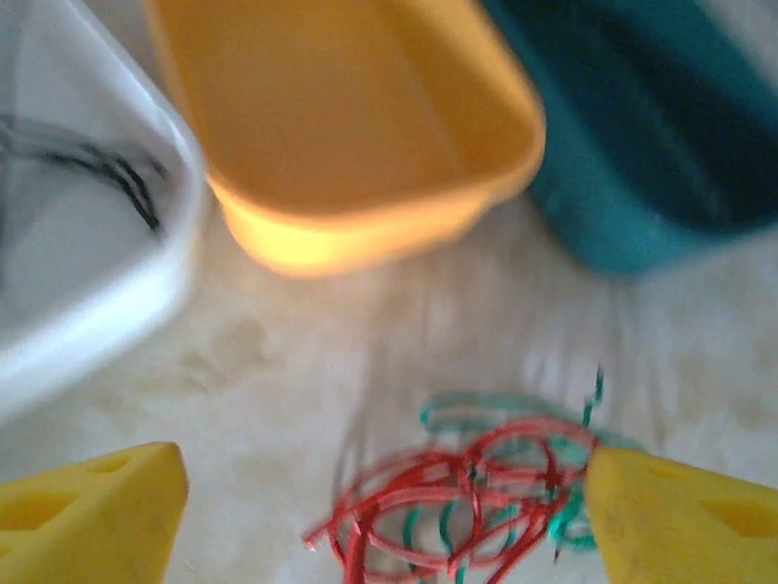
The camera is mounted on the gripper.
Which object has the larger distance to the gripper's fingertips, the teal bin at (658, 173) or the white tray at (106, 250)?
the teal bin
Against the white tray at (106, 250), is the orange bin at (362, 127) positioned right or left in this shot?
right
To bring the white tray at (106, 250) over to the orange bin at (362, 127), does the robot need to move it down or up in the image?
up
Does moving the gripper forward 36 cm result in the fingertips stopping short of the orange bin at (362, 127)?
no
